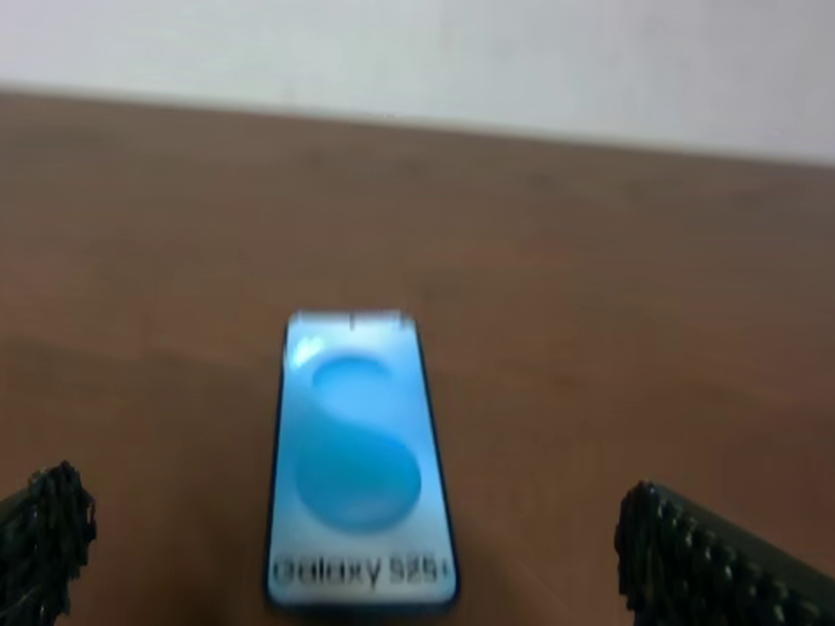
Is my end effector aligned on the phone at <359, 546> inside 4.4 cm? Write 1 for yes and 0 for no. 0
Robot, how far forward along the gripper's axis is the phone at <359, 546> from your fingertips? 87 mm
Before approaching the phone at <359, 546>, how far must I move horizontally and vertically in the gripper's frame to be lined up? 3 mm right, 107 mm down
